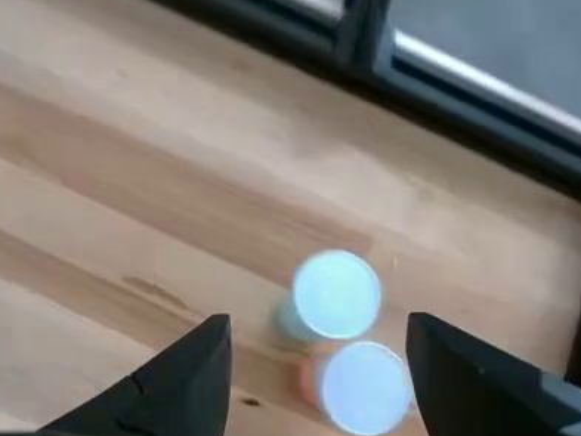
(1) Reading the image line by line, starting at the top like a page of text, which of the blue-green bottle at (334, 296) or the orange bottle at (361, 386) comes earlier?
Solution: The blue-green bottle
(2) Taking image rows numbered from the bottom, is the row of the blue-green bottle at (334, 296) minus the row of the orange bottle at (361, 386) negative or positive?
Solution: Positive
